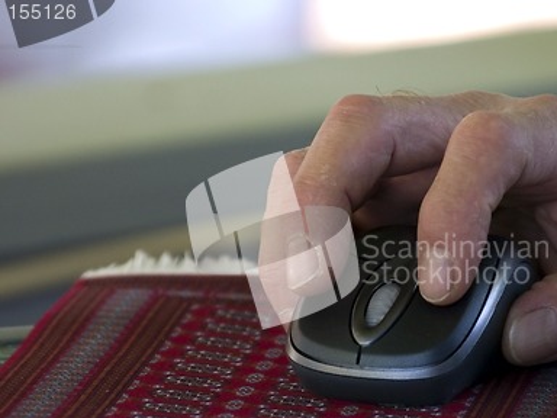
- Does the wireless computer mouse measure less than 3 centimeters from side to side? Write 1 for yes and 0 for no.
- 0
